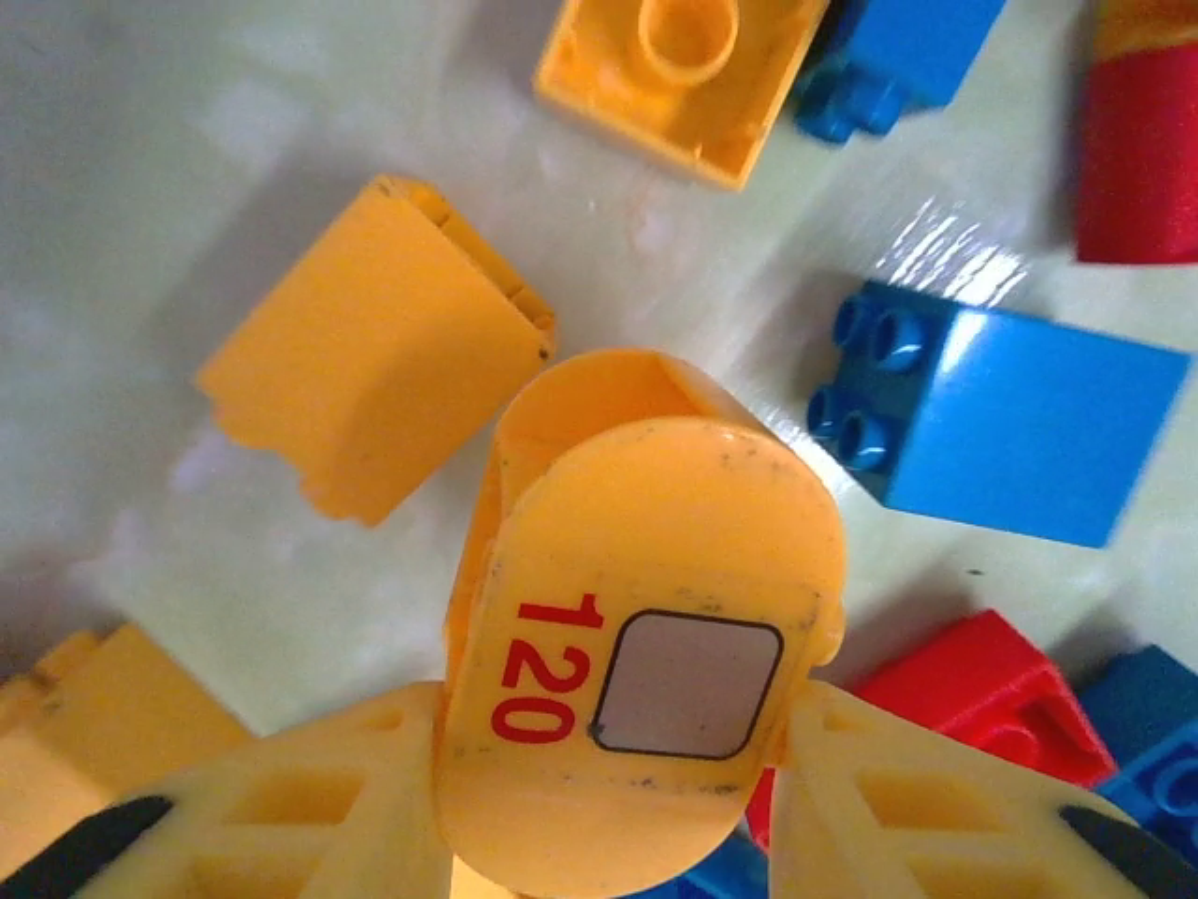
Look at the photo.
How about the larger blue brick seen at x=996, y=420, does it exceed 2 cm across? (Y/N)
Y
